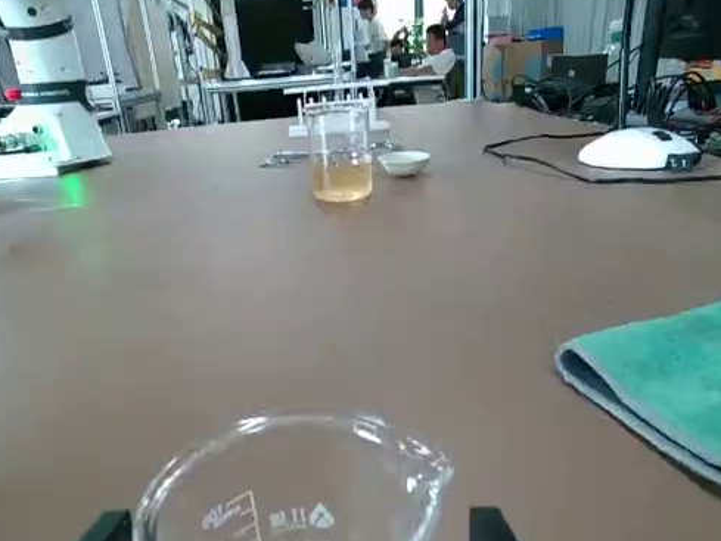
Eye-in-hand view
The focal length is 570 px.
**Work out where to send the fingers, relative to themselves, to reach the teal cloth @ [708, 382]. No need to be exact. Use a full sentence.**
Reaching the teal cloth means the fingers travel 16 centimetres right, 1 centimetre up and 9 centimetres forward.

